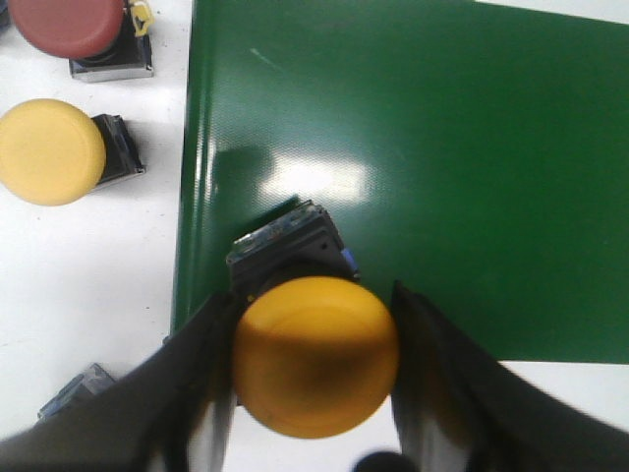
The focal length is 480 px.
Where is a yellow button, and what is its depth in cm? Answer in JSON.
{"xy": [53, 154], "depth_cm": 17.3}
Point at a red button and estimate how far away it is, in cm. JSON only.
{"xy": [66, 29], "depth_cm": 17.1}
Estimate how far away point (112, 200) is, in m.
0.25
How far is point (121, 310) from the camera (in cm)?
25.4
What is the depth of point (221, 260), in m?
0.19
